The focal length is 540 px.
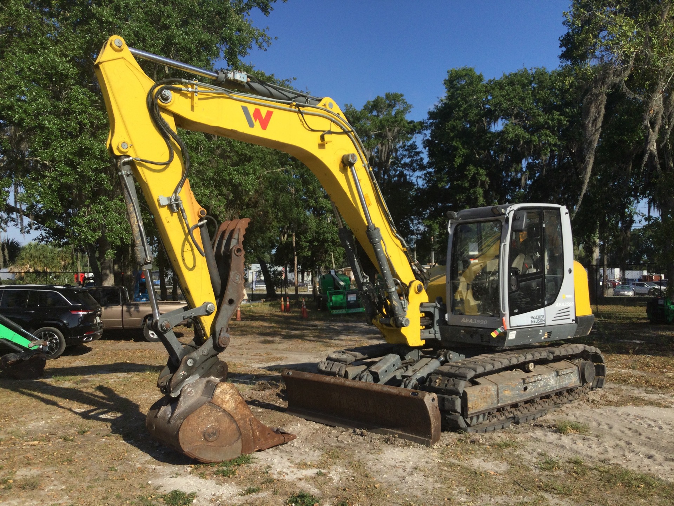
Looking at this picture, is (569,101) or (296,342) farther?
(569,101)

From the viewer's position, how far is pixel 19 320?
41.8 feet

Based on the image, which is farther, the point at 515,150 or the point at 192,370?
the point at 515,150

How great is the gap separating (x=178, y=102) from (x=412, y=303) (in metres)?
3.90

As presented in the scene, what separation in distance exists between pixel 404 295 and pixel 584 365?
3284 mm

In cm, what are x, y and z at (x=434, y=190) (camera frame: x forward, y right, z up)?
(2888, 520, 332)

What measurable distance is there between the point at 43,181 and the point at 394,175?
79.5ft

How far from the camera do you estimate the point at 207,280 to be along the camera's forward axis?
19.2ft

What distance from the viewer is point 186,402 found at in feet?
18.2

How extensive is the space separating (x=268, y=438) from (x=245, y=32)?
17503 mm

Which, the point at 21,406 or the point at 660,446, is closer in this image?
the point at 660,446

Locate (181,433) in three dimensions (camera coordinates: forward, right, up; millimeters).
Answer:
(5312, -1531, -1780)

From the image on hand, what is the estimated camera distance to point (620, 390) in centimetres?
885

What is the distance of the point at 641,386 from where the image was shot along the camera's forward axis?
914 centimetres

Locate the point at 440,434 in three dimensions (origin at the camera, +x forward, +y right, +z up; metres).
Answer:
(6.32, 1.22, -2.13)

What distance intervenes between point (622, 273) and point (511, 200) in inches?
570

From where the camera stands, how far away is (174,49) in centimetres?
1731

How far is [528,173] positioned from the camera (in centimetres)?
2686

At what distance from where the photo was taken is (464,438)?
630cm

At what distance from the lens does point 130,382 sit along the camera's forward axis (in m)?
9.63

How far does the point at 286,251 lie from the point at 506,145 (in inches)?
612

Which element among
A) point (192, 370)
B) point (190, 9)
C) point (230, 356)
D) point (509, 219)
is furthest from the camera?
point (190, 9)

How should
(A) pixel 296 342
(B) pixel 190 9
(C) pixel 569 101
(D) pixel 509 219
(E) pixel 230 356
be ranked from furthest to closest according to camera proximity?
(C) pixel 569 101
(B) pixel 190 9
(A) pixel 296 342
(E) pixel 230 356
(D) pixel 509 219
